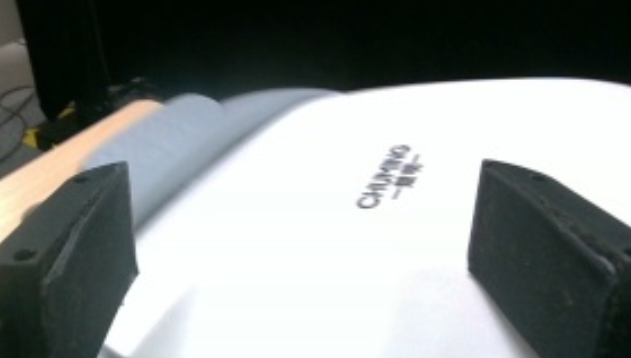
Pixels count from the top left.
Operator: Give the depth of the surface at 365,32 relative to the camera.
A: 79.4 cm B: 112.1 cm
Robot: B: 112.1 cm
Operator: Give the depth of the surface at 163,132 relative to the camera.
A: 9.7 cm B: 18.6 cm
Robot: B: 18.6 cm
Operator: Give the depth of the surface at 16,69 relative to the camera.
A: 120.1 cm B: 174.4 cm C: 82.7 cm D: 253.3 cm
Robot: B: 174.4 cm
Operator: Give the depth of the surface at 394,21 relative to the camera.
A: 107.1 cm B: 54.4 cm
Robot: A: 107.1 cm
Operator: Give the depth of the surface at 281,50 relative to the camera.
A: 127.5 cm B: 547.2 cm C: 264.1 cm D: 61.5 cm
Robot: A: 127.5 cm
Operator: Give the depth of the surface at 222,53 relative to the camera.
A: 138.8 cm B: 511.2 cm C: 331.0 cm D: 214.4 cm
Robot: A: 138.8 cm
